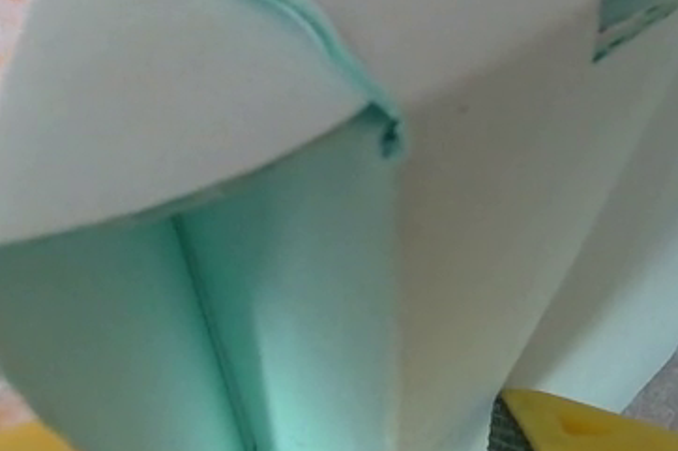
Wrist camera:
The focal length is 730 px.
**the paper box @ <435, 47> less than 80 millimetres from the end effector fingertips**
Yep.

